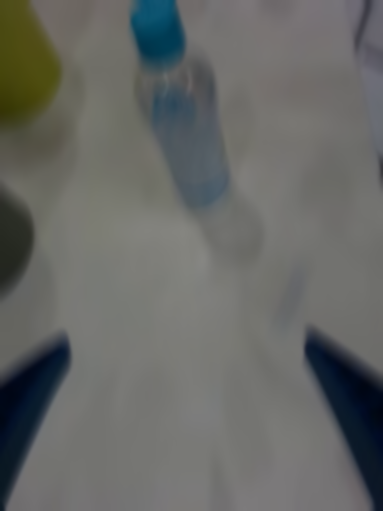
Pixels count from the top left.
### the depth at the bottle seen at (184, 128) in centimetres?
23.9 cm

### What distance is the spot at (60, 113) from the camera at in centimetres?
47.0 cm

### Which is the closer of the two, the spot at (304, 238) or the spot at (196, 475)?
the spot at (196, 475)

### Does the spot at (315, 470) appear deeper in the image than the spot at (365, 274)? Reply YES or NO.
NO

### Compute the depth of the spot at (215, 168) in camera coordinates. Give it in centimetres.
29.9 cm

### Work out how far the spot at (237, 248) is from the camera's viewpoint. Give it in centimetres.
35.0 cm

